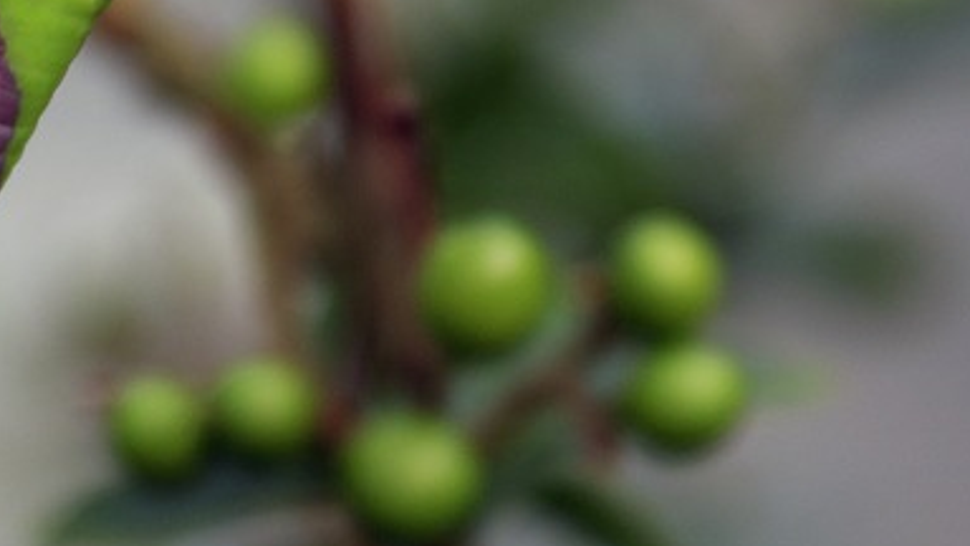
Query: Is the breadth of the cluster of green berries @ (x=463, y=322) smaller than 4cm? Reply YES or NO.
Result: YES
